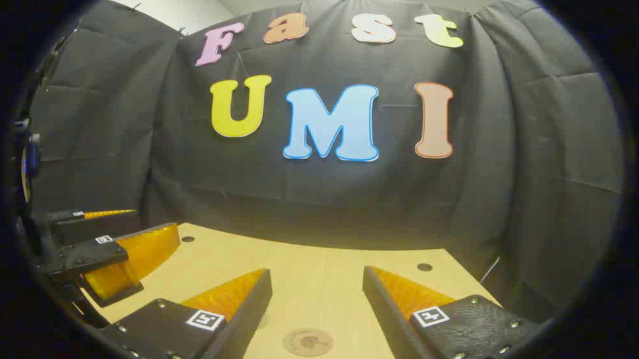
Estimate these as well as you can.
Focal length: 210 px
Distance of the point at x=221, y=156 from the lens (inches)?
33.0
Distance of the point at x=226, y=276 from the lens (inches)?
16.6
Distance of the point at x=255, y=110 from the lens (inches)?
31.9
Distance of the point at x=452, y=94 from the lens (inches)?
22.8
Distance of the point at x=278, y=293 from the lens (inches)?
15.2
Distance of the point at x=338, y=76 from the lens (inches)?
27.9
